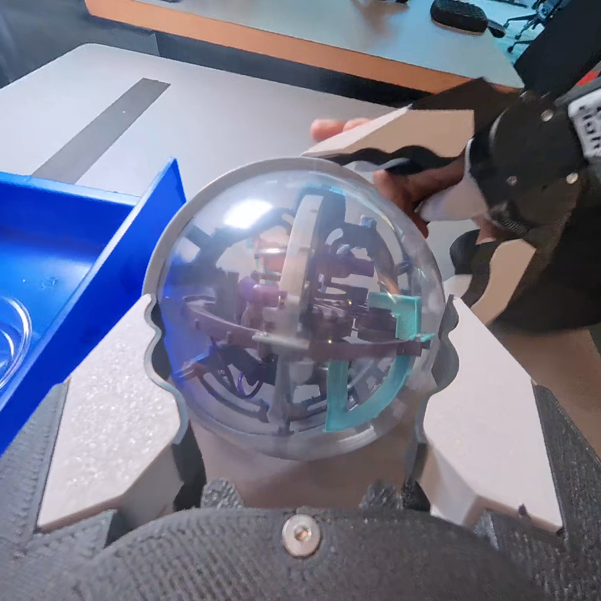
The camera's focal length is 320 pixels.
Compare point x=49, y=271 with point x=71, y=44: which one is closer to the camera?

Point x=49, y=271.

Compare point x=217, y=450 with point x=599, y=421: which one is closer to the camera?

Point x=217, y=450.

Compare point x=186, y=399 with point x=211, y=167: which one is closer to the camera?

Point x=186, y=399.

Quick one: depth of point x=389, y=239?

14.0 cm.

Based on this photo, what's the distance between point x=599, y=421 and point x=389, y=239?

27.5 cm.

